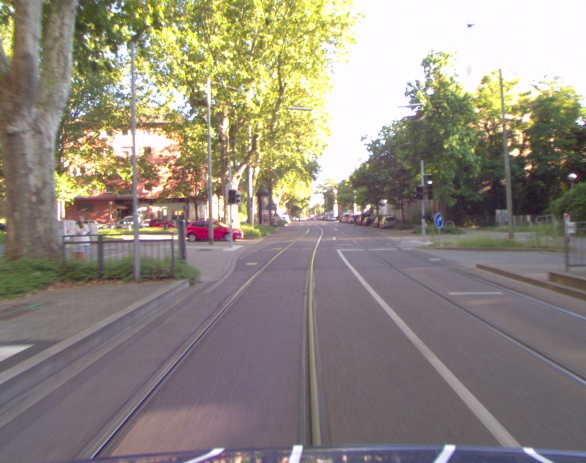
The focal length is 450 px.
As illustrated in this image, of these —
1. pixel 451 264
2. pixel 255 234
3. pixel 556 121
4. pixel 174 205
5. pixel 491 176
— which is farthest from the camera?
pixel 174 205

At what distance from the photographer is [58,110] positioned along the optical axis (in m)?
9.41

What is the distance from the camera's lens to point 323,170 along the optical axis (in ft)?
226

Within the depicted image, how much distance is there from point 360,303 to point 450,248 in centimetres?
1135

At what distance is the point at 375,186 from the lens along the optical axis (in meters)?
63.7

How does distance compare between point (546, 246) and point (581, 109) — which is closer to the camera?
point (546, 246)

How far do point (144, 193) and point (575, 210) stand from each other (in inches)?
2283

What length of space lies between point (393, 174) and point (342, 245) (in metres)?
23.7

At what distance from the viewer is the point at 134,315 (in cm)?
638

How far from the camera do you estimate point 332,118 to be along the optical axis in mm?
33842

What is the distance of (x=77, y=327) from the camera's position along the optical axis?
577 cm

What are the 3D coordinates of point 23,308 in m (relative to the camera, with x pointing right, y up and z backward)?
(-4.30, -1.23, -7.27)

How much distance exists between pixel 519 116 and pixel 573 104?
21.0ft

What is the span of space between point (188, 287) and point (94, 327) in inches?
151

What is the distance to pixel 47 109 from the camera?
919 cm

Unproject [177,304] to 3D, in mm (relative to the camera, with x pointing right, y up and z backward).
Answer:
(-2046, -1283, -7992)

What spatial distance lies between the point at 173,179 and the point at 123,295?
52935 millimetres

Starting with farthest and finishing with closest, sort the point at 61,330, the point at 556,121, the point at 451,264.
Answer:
1. the point at 556,121
2. the point at 451,264
3. the point at 61,330

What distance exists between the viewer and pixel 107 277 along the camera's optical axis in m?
8.76

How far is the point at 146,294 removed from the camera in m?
8.10

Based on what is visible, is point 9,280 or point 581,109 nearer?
point 9,280

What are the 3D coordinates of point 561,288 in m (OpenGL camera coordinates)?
(5.04, -1.06, -8.40)

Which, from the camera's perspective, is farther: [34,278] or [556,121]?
[556,121]
